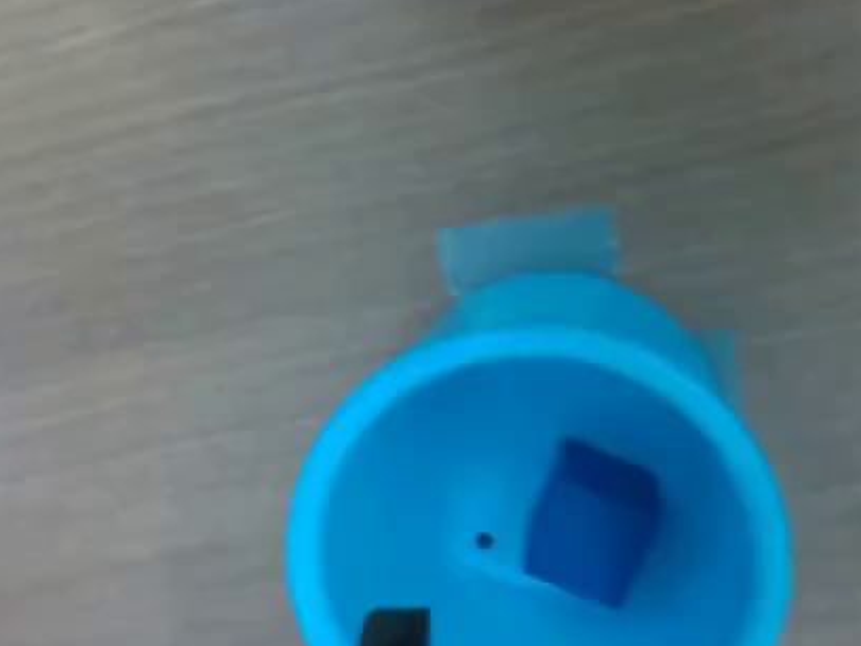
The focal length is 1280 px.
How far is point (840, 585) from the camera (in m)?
0.33
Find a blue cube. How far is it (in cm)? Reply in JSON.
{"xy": [596, 520], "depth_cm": 29.9}
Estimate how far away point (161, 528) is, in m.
0.34
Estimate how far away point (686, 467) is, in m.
0.31
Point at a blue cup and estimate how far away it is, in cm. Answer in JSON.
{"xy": [421, 484], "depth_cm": 31.9}
